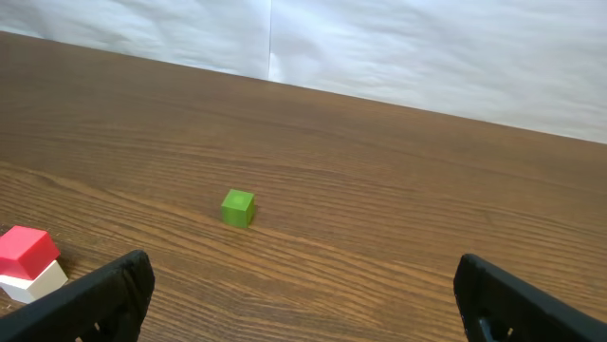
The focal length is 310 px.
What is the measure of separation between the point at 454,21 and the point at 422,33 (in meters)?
0.05

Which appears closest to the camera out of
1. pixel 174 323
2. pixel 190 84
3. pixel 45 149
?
pixel 174 323

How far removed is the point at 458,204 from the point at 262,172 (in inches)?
10.01

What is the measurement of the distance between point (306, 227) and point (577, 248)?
0.31 metres

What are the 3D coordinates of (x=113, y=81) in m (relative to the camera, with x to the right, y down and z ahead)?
(-0.353, -0.174, 0.577)

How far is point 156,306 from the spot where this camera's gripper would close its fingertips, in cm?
20.3

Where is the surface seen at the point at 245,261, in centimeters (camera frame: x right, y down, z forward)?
(-5.3, 8.2, 29.2)

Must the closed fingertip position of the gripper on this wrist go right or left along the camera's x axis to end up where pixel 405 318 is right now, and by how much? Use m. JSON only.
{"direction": "right", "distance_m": 0.088}

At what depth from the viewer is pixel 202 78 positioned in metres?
0.62

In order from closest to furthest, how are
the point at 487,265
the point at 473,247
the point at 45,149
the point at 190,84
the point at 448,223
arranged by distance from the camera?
the point at 487,265, the point at 473,247, the point at 448,223, the point at 45,149, the point at 190,84

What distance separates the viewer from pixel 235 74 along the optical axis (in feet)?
2.17

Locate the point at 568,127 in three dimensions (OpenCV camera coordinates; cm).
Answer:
(49.2, -8.6, 56.8)

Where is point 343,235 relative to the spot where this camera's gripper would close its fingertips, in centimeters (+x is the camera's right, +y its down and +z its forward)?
(4.5, 3.5, 23.3)

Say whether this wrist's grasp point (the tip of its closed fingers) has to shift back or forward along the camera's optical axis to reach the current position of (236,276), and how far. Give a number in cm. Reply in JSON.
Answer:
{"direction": "forward", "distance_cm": 17.8}

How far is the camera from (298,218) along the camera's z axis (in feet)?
1.14

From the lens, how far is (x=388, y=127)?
1.762 ft

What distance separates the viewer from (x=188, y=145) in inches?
17.10

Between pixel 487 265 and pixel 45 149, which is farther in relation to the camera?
pixel 45 149

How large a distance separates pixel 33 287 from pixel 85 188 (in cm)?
14.6

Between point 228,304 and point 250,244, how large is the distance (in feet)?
0.22

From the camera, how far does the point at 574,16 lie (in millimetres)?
470

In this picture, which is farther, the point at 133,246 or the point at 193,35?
the point at 193,35

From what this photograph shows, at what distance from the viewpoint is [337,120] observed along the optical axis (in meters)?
0.54

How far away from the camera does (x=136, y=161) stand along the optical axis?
15.58 inches

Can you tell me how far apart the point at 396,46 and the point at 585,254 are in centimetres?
40.8

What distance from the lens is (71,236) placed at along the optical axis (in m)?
0.29

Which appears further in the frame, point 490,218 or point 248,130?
point 248,130
